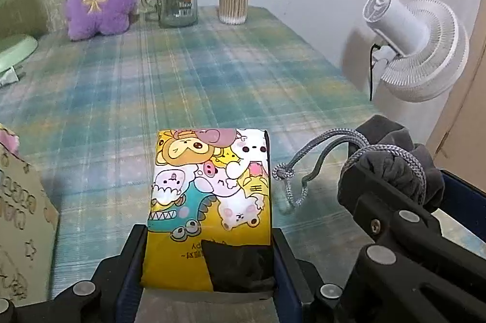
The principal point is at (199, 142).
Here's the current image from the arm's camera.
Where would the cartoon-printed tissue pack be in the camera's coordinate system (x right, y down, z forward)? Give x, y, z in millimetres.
(3, 17, 111)
